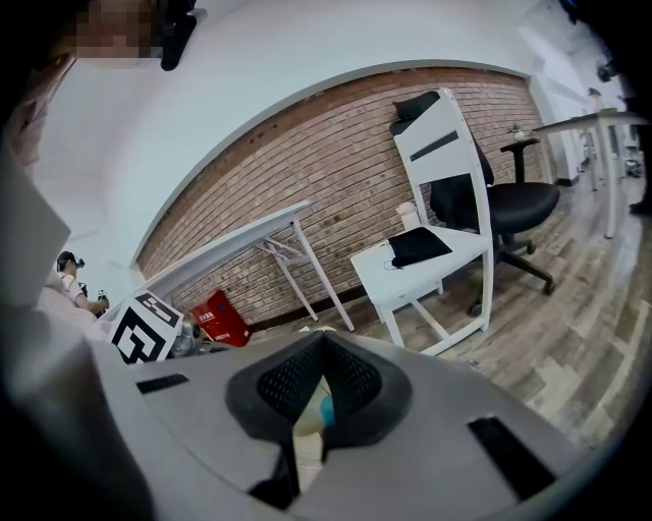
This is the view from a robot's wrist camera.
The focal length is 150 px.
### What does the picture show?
A wide-angle view past a gripper shows a room with a brick wall, a white chair holding a black item, a black office chair, white tables and a wood-look floor.

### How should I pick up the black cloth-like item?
Pinch a fold gently and lift

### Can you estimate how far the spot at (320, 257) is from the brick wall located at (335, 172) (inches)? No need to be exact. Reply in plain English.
approx 22 inches

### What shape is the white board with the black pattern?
Roughly square

